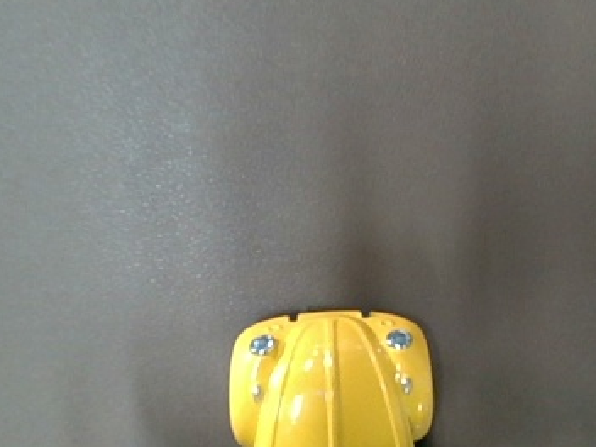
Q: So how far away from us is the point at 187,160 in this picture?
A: 16.6 centimeters
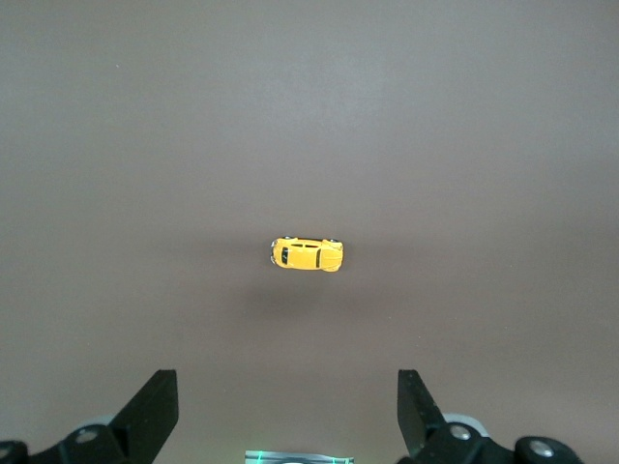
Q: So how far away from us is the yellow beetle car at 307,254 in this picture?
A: 55.5 centimeters
